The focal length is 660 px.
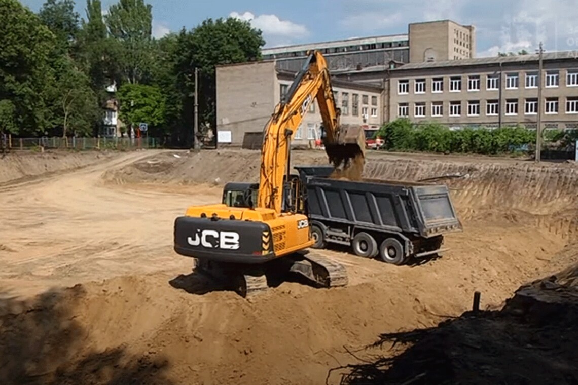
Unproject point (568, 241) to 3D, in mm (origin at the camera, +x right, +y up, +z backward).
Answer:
(9041, -1585, -21375)

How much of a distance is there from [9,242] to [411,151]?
1349 inches

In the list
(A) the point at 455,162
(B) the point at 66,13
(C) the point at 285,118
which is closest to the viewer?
(C) the point at 285,118

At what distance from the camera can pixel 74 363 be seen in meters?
10.8

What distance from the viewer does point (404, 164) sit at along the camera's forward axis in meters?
32.2

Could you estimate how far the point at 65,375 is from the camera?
10289 mm

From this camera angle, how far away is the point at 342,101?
203 feet

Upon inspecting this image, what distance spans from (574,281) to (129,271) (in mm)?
10474

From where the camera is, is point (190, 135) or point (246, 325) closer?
point (246, 325)

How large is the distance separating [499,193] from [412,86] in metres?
40.8

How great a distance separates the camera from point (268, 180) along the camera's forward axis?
12875 mm

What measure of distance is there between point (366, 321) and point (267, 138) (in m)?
4.05

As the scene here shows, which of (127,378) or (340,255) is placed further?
(340,255)

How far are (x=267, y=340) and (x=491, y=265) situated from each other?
8550 millimetres

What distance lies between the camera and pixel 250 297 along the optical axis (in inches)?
482

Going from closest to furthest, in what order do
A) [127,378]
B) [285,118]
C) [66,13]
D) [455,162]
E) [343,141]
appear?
[127,378]
[285,118]
[343,141]
[455,162]
[66,13]

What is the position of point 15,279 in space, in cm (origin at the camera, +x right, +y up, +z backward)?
(-659, -210, -1594)

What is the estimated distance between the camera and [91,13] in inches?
3066

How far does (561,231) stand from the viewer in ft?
72.5

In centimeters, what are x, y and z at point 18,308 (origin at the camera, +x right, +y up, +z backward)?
(-510, -218, -1243)

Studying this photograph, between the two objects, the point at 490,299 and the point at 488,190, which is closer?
the point at 490,299

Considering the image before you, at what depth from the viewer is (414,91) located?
66.8 metres

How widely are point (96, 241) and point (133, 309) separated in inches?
366
